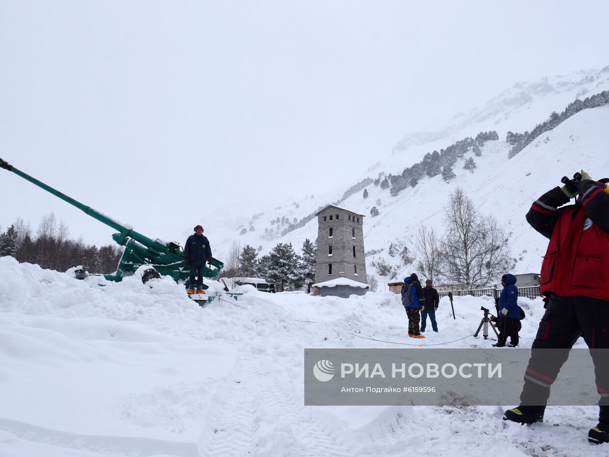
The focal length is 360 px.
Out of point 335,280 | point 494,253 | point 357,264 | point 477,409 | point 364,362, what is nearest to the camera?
point 477,409

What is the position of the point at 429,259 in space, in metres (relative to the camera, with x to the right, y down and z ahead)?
(12.44, 3.14, 36.09)

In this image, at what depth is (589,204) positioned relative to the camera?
2936 mm

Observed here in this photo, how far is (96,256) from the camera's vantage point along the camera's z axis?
53.4m

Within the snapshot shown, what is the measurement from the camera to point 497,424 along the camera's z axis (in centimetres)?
317

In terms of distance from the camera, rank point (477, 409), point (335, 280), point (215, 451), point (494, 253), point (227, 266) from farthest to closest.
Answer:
point (227, 266)
point (335, 280)
point (494, 253)
point (477, 409)
point (215, 451)

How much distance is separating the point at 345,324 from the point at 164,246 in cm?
703

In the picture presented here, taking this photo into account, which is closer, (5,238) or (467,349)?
(467,349)

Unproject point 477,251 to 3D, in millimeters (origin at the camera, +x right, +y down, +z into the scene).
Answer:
(13995, 1913, 29267)

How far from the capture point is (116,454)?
8.10 feet

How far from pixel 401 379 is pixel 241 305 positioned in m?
7.65

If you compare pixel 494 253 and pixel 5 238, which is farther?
pixel 5 238

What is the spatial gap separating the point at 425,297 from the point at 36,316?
10.4 meters

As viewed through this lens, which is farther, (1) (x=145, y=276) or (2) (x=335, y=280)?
(2) (x=335, y=280)

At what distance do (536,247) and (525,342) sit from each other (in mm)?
52460

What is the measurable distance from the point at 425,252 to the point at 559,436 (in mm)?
31703

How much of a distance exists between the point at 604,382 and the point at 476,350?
201 inches

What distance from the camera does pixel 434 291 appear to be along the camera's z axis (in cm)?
1214

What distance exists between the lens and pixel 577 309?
299 centimetres

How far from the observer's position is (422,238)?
3691cm

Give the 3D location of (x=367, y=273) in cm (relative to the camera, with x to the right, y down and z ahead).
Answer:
(1323, 948, 7518)

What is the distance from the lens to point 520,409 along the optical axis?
125 inches

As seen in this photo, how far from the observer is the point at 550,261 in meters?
3.31
